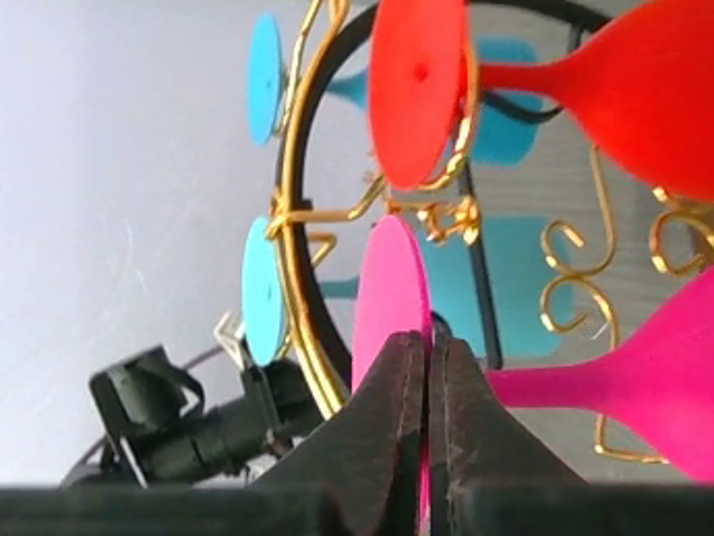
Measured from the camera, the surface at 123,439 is 0.695 meters away.
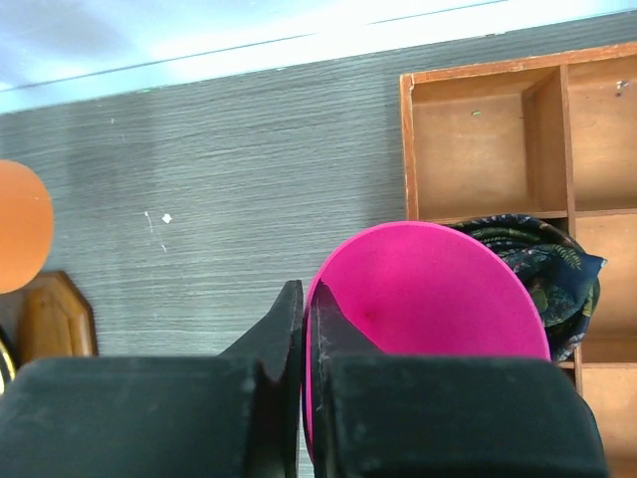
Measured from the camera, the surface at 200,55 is 0.315 meters away.
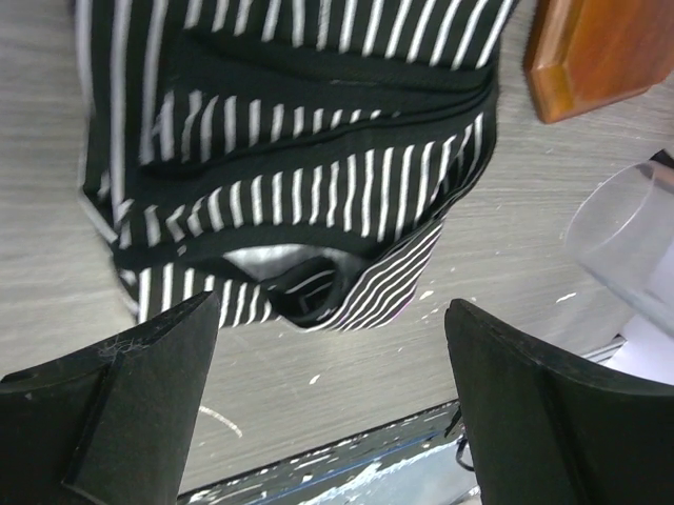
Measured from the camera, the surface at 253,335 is 0.249 meters away.
